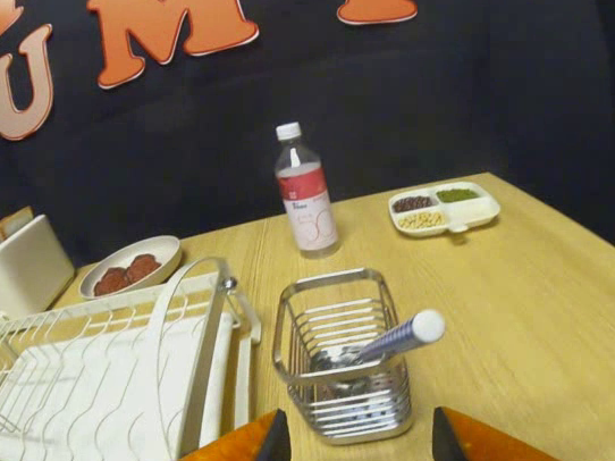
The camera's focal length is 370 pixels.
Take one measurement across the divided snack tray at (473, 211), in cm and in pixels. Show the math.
Actual size ≈ 15.5 cm
Opposite edges: (389, 216), (496, 200)
Apparent size = √((496 - 389)² + (216 - 200)²) = 108 px
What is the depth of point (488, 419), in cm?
21.7
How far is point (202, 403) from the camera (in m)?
0.20
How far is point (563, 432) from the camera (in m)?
0.19
